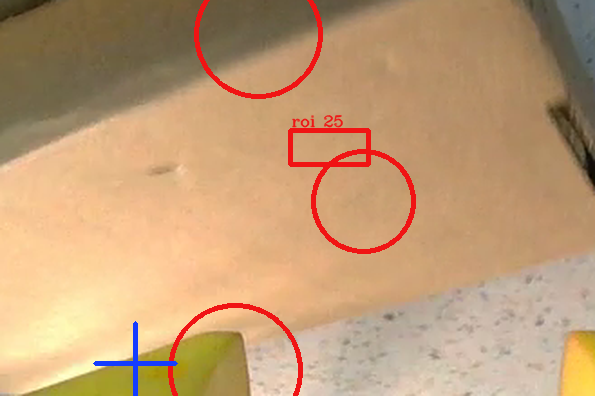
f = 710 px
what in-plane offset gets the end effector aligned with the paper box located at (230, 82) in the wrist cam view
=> left by 3.5cm / up by 1.3cm
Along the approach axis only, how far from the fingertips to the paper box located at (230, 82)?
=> 6.4cm
